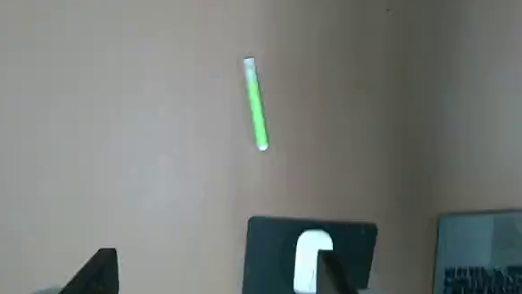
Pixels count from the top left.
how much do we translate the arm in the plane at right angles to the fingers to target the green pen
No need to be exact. right: 3 centimetres; up: 6 centimetres
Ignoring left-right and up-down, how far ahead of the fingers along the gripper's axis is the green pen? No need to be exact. 35 centimetres
